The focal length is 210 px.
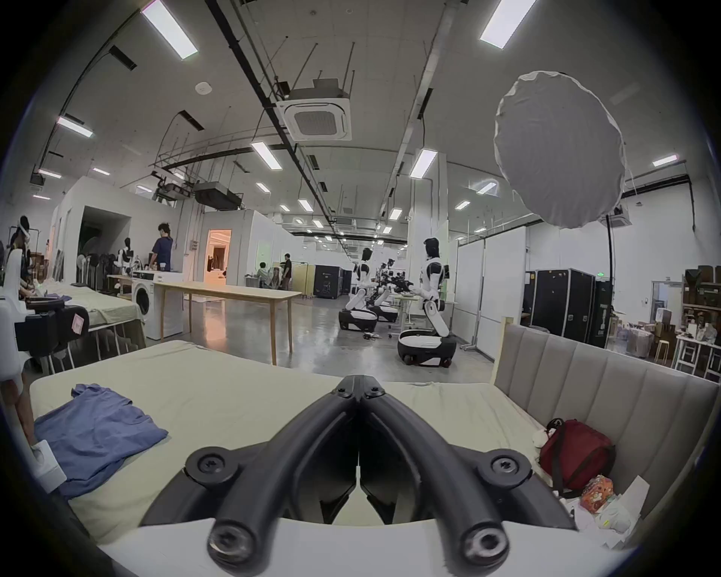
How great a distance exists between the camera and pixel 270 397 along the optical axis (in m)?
0.732

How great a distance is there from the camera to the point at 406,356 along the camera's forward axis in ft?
7.919

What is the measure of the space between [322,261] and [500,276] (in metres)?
6.767

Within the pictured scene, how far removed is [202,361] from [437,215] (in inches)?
245.97

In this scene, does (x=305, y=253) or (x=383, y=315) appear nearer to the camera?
(x=383, y=315)

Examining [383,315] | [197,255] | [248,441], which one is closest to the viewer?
[248,441]

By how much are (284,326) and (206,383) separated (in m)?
3.238

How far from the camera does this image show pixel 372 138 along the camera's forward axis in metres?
5.175

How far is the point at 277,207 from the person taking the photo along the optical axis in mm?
8413

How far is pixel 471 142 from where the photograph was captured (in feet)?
14.775

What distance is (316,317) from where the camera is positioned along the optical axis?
4872mm

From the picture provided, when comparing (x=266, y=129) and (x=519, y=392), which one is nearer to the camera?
(x=519, y=392)

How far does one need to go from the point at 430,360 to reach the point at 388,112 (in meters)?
5.425

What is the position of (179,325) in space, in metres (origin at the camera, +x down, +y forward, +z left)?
(0.516, 2.227, 2.511)

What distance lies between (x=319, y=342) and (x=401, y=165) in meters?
6.200

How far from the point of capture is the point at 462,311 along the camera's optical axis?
3.606 metres

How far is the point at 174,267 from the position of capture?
564.9cm

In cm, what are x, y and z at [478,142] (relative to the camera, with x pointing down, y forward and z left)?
(-405.9, 439.6, -326.7)

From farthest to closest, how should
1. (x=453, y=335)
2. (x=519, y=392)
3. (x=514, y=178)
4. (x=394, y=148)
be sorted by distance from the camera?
(x=394, y=148) > (x=453, y=335) > (x=514, y=178) > (x=519, y=392)

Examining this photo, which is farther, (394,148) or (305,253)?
(305,253)

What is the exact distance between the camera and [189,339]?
2.218 m

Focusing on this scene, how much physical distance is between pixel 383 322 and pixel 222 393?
423.6 centimetres

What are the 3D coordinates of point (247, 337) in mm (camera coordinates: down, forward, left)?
(734, 2887, 1720)
